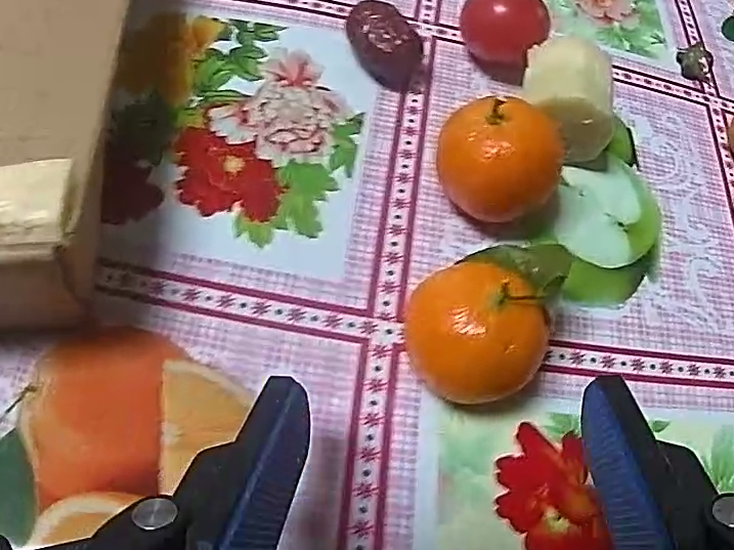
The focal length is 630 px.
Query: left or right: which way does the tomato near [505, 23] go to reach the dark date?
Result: left
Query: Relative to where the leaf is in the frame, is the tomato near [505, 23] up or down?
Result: up
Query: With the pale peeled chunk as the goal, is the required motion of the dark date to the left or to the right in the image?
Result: right
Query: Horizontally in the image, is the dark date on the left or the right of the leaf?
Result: left
